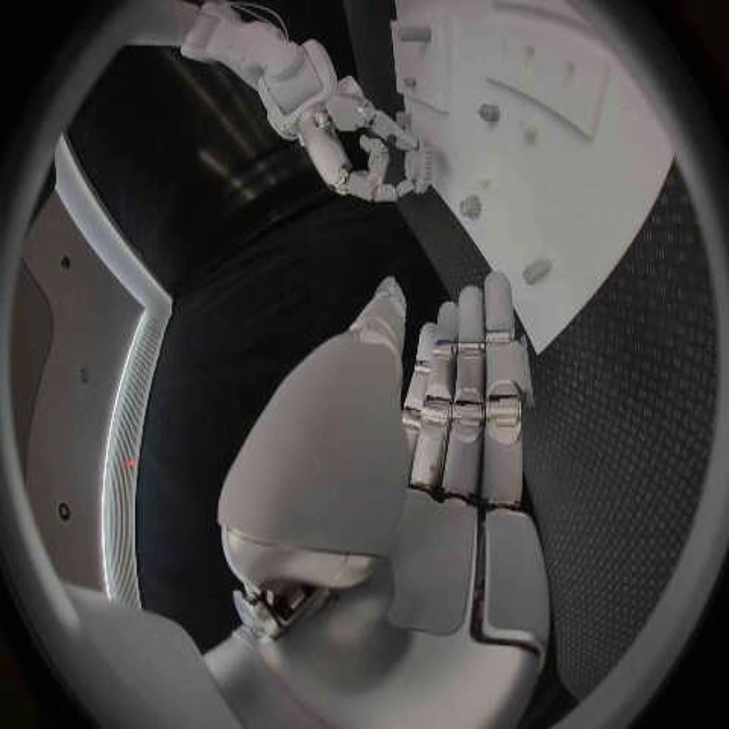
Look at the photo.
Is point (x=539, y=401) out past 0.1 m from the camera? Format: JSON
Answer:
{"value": true}
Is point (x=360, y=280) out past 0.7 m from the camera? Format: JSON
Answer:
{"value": true}
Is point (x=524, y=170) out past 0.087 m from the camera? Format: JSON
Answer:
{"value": true}
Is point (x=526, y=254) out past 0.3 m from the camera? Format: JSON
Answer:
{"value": false}
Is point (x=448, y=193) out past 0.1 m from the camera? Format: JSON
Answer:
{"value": true}
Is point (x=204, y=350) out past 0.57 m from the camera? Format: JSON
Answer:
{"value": true}
